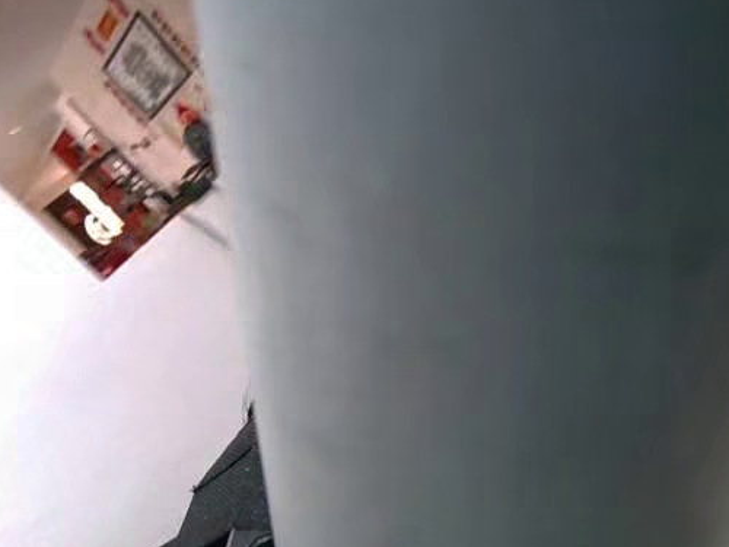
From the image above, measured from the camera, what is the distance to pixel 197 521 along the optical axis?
7.1cm

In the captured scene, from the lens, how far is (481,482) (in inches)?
2.07

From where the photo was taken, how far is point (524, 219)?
0.151 feet

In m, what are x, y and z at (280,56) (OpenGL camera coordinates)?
(-0.007, 0.018, -0.050)

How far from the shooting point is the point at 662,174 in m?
0.045

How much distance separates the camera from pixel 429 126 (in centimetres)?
4.6

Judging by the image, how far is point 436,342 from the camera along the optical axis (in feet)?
0.164

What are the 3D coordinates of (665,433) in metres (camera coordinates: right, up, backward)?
(0.026, -0.014, -0.050)

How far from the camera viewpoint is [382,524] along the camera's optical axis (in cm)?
5.8

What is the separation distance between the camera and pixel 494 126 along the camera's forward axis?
0.148ft

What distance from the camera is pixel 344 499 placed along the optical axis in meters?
0.059

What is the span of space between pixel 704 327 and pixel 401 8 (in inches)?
1.38

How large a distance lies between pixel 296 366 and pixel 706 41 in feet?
0.144

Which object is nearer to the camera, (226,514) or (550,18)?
(550,18)

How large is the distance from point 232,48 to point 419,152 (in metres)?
0.020

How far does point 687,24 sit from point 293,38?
3.0 centimetres

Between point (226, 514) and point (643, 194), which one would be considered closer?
point (643, 194)

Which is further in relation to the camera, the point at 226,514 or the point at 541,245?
the point at 226,514

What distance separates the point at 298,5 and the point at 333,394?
3.4 centimetres

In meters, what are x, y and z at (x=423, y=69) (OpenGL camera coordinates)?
(0.005, 0.016, -0.046)
